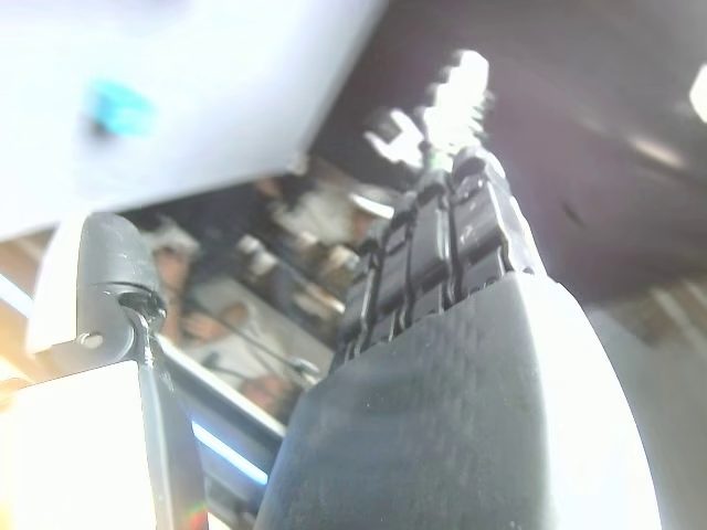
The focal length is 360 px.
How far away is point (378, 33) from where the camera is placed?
2.053 feet

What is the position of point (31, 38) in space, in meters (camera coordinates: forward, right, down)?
(0.210, -0.209, -0.148)

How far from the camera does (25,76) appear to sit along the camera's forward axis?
22.1 centimetres

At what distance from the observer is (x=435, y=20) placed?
23.59 inches

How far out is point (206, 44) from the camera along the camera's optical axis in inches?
13.09

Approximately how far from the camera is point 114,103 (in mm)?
272

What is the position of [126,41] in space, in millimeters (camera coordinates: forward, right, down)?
(263, -186, -178)

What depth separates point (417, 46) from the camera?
24.60 inches

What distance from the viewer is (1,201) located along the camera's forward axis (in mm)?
258

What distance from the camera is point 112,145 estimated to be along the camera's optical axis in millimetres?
314

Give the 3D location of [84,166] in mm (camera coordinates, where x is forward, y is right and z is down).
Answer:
(302, -247, -98)

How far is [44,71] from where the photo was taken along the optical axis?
22.9cm
